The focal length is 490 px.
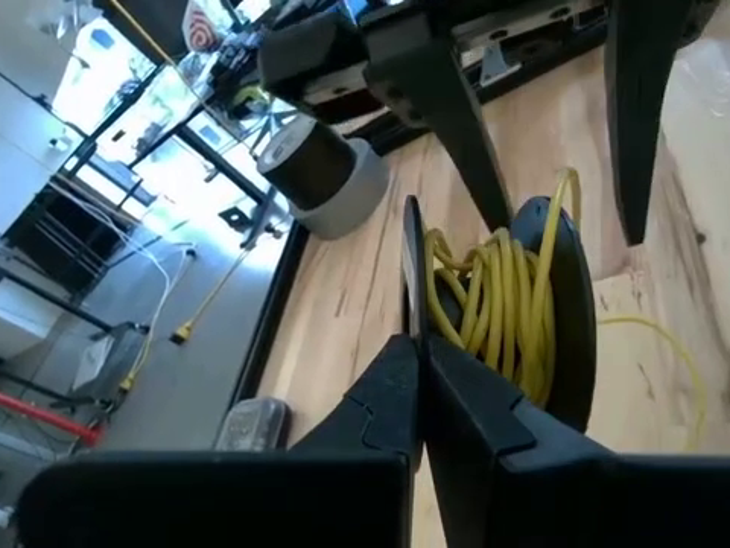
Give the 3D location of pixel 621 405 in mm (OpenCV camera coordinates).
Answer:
(161, 83, 306)

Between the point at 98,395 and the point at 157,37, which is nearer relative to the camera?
the point at 98,395

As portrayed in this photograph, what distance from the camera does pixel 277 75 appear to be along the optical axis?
6.96 inches

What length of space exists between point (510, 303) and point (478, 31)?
0.328 feet

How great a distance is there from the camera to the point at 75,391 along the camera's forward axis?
3.153 m

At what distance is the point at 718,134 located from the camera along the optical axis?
0.379 m

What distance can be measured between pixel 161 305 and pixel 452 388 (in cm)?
378.0

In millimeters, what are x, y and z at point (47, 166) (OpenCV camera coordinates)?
(-2532, -854, 3902)

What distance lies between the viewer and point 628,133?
0.150 m

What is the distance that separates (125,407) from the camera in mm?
2917

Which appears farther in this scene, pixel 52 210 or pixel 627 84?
pixel 52 210

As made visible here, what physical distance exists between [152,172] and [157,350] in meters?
2.140

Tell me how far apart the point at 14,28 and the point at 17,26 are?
33mm

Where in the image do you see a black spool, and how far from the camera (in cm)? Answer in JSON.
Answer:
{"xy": [566, 305], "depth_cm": 12.3}

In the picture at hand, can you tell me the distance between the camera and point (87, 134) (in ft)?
13.735

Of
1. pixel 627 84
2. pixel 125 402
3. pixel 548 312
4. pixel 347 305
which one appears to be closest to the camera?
pixel 548 312

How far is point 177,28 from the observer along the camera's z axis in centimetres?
358.5

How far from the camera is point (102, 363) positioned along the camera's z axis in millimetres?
3165
